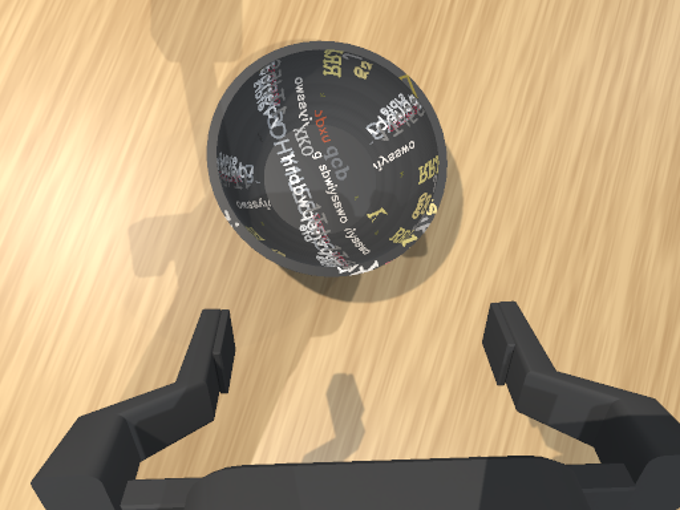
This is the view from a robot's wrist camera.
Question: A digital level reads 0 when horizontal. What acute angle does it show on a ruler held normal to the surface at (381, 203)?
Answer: Around 42 deg

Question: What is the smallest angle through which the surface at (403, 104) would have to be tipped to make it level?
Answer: Around 74 deg

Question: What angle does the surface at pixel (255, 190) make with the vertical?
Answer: Around 42 deg

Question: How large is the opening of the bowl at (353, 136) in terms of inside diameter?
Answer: Around 0.10 metres

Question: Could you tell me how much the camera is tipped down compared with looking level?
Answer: Around 79 deg

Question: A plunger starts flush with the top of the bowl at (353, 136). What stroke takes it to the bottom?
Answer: Around 0.04 metres

